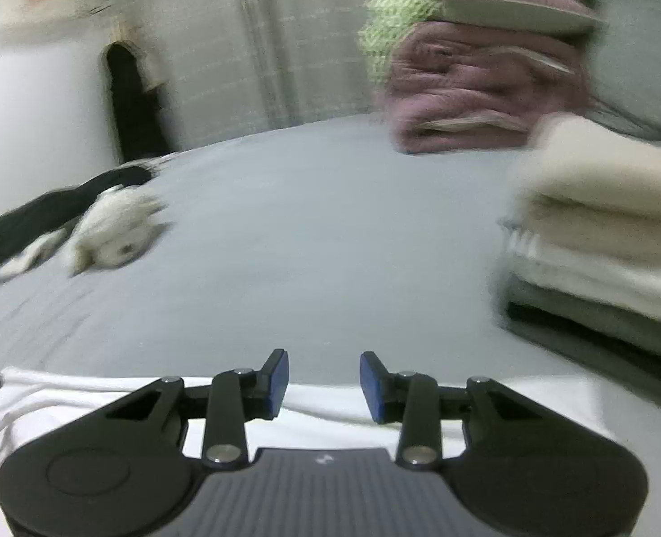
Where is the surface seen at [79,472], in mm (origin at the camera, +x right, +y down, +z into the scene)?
(-46, 37, 40)

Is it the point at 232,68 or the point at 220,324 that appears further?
the point at 232,68

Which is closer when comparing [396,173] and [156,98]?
[396,173]

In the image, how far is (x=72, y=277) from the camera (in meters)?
0.51

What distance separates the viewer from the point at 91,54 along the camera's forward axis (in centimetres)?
164.5

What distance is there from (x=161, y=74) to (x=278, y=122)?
101.4 cm

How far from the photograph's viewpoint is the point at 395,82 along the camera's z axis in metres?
0.67

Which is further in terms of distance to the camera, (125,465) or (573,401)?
(573,401)

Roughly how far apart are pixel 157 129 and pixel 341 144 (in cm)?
201.9

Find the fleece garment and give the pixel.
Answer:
[610,169]

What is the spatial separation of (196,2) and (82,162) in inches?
53.88

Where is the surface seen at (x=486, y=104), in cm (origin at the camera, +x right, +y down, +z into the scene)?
(33.8, -35.4, 60.4)

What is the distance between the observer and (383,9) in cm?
76.1

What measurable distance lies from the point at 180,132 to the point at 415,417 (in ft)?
8.72

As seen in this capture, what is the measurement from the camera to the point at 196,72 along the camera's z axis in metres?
1.94

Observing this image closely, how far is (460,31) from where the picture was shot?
55.2cm

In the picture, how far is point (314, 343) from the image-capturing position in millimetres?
279

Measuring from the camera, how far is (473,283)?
0.997 ft
